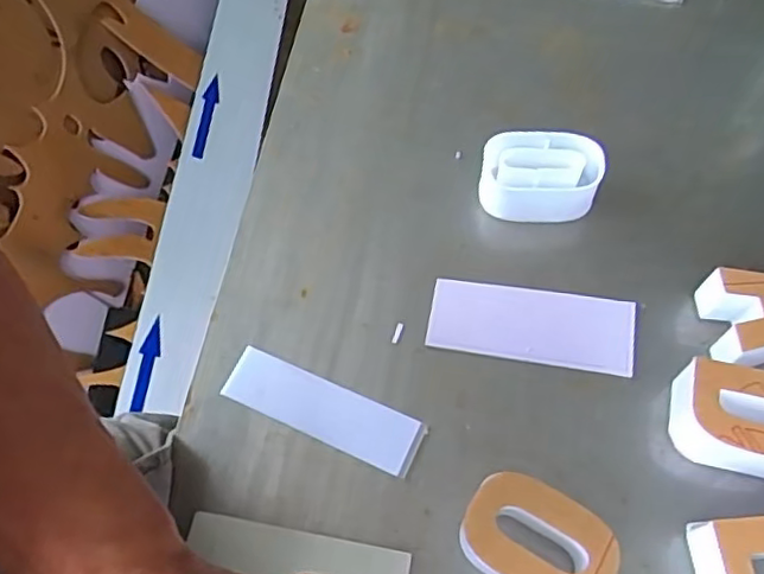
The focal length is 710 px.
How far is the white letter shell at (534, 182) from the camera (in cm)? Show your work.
Endpoints: (479, 177), (603, 176)
Real span: about 9.2 cm
Apparent span = sqrt((603 - 479)^2 + (177 - 176)^2) = 124 px
Distance = focal length * real span / apparent span = 710 * 9.2 / 124 = 52.7 cm
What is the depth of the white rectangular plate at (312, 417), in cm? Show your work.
Endpoints: (234, 366), (417, 452)
Real span: about 13.5 cm
Apparent span = sqrt((417 - 234)^2 + (452 - 366)^2) = 202 px
Distance = focal length * real span / apparent span = 710 * 13.5 / 202 = 47.5 cm
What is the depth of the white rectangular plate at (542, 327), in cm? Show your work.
Endpoints: (430, 309), (634, 341)
Real span: about 14.4 cm
Apparent span = sqrt((634 - 430)^2 + (341 - 309)^2) = 206 px
Distance = focal length * real span / apparent span = 710 * 14.4 / 206 = 49.6 cm
